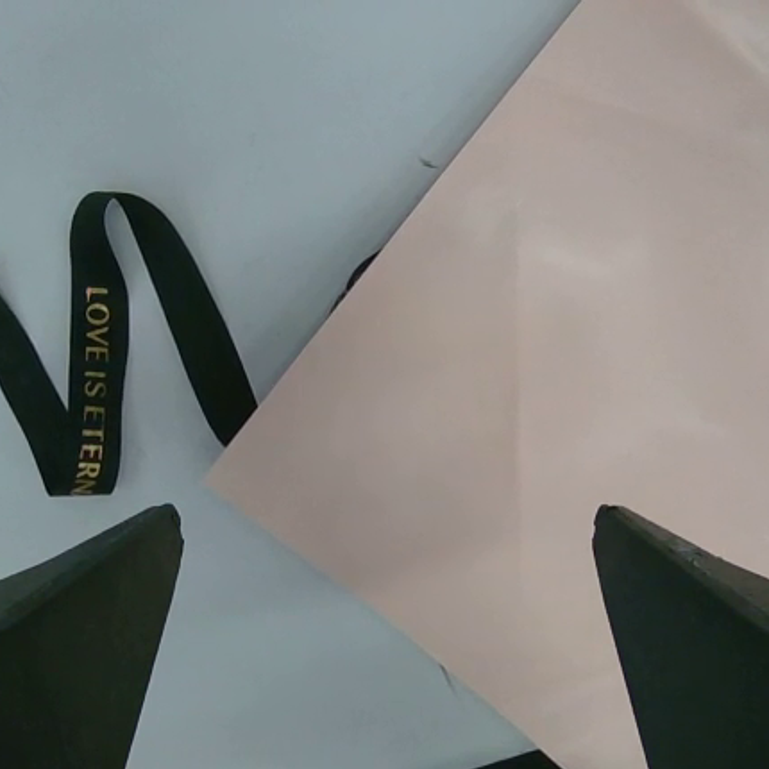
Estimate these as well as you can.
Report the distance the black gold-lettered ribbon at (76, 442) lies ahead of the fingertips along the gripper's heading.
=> Around 4.5 in to go.
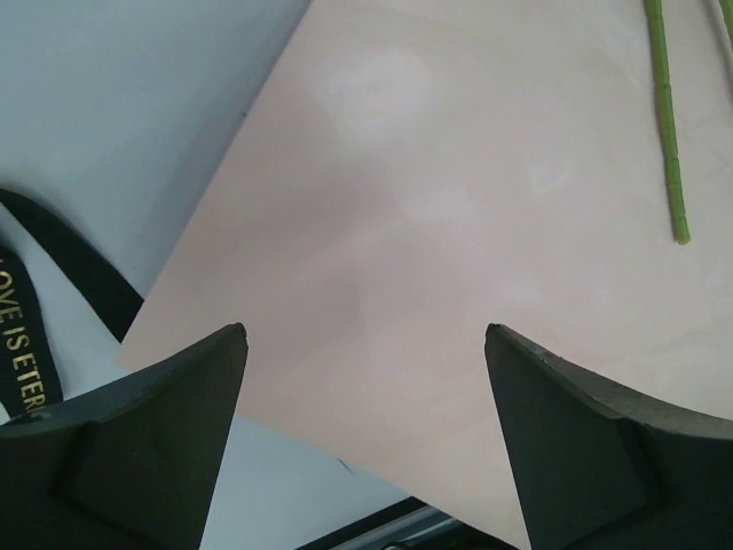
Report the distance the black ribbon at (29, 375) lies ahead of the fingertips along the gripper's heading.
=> Around 1.3 in to go.
